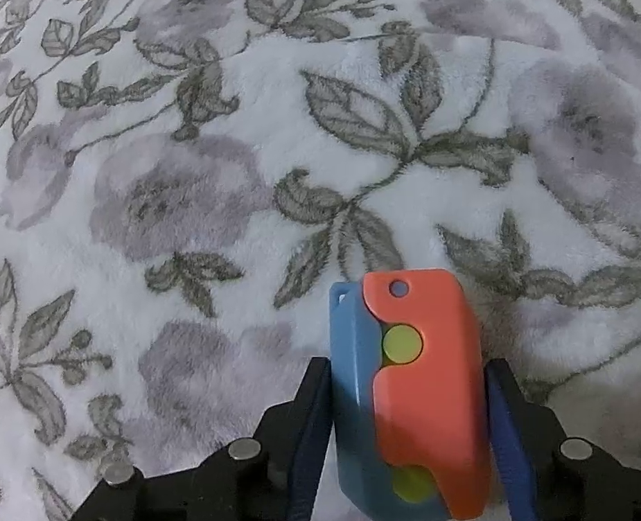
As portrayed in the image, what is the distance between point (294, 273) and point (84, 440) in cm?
10.0

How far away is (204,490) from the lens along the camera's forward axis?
70mm

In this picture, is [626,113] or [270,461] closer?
[270,461]

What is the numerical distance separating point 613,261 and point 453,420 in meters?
0.09

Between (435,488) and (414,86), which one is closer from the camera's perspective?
(435,488)

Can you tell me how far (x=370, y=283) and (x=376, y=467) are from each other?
0.05 meters

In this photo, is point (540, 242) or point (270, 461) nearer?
point (270, 461)

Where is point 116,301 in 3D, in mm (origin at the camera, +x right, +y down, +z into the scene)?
(-76, 14, 144)

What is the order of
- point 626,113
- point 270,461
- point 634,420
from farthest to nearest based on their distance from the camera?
point 626,113, point 634,420, point 270,461

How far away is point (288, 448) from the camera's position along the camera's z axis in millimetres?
82

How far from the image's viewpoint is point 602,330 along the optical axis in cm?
12.0

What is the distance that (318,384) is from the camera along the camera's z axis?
0.11 meters

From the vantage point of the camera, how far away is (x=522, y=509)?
0.07m

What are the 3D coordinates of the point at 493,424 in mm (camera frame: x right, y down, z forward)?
(42, 42, 96)

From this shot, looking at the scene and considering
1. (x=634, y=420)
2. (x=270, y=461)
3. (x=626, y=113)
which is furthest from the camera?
(x=626, y=113)

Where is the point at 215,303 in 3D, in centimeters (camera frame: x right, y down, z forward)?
(-3.6, 1.4, 14.0)

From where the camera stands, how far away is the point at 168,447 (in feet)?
0.41

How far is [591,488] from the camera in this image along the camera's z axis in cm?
5.7

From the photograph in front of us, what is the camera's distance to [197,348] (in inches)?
5.32

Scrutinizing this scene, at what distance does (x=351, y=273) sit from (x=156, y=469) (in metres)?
0.09

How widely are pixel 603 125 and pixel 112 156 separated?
210 millimetres

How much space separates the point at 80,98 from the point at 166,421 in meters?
0.16

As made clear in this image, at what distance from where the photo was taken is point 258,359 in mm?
132
